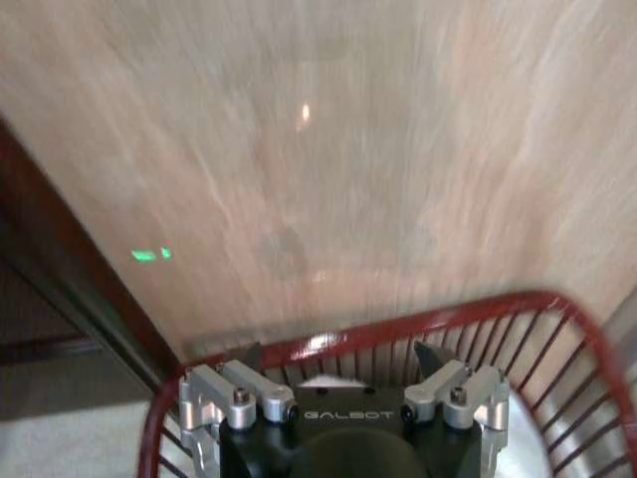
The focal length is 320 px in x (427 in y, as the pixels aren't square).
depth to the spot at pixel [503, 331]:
0.357m.
